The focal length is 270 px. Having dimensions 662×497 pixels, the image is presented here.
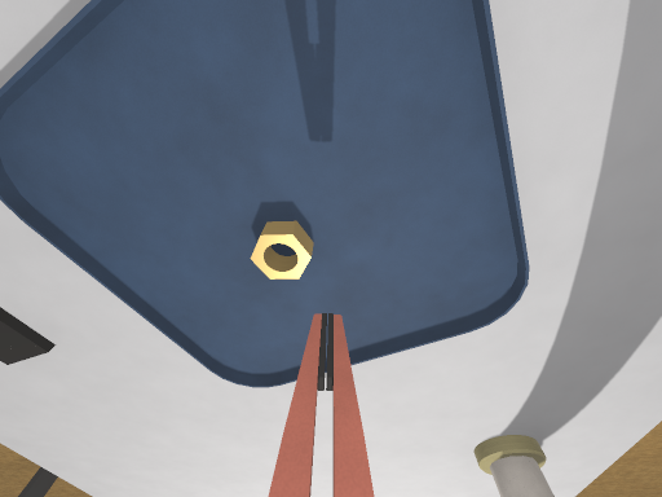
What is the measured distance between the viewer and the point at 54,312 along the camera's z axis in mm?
263

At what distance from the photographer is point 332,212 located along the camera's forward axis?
193mm

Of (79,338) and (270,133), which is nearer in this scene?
(270,133)

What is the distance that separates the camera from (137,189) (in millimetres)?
187

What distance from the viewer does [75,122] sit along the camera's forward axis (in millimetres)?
164

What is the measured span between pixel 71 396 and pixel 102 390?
5.3 centimetres

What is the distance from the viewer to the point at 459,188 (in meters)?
0.180

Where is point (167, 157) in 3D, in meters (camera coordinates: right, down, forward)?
(-0.107, -0.060, 0.174)

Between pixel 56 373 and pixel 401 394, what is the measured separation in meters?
0.419

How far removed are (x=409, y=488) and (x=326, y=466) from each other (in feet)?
0.585

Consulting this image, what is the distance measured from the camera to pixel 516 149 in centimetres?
16.9

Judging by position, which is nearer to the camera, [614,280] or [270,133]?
[270,133]

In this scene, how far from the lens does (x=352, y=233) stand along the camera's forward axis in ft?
0.661

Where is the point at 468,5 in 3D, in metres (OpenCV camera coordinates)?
(0.068, -0.119, 0.131)

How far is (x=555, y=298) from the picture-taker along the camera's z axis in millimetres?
235

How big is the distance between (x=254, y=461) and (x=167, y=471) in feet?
0.587

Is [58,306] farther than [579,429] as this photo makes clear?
No
